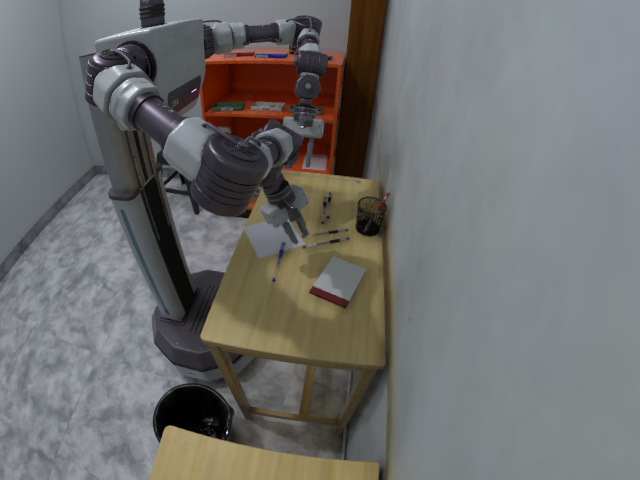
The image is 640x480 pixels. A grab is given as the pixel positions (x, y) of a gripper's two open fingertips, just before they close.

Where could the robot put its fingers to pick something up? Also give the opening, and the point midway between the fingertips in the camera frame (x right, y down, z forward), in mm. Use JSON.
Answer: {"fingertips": [[270, 253], [290, 255]], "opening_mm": 60, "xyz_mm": [-114, 43, 915]}

